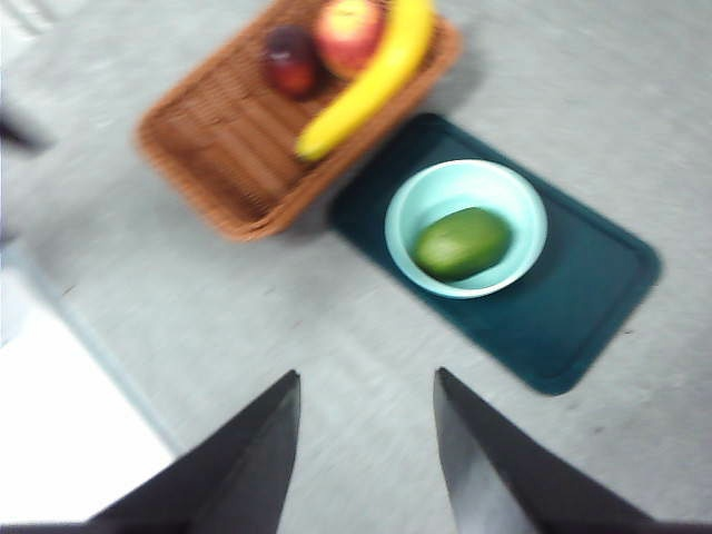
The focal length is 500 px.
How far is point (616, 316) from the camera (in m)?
0.415
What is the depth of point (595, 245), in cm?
44.3
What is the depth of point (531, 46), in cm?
53.3
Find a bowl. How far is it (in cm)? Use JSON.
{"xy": [414, 218], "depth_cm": 44.2}
